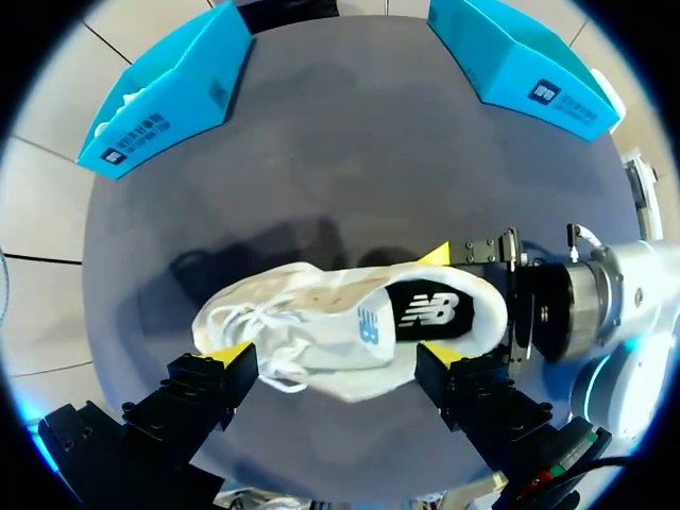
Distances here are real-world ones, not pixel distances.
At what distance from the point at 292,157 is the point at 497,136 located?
293 millimetres

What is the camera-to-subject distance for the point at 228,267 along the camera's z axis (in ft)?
0.830

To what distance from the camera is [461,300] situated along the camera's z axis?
173mm

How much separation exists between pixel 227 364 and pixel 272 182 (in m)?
0.226

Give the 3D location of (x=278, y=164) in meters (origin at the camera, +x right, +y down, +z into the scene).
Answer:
(-0.074, -0.120, 0.256)

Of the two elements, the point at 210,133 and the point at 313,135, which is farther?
the point at 210,133

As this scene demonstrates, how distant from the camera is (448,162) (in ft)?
0.763

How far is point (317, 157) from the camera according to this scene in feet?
0.822

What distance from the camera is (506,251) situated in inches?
6.03

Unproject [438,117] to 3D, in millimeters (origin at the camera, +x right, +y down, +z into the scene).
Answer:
(136, -194, 238)

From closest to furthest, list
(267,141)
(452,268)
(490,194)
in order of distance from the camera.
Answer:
(452,268) → (490,194) → (267,141)

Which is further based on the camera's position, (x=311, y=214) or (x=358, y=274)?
(x=311, y=214)

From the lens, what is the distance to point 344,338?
15.2 cm

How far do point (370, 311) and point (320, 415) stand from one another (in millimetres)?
179

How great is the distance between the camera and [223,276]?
253 millimetres

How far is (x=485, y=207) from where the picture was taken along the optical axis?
8.81 inches

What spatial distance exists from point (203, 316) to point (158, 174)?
0.295m
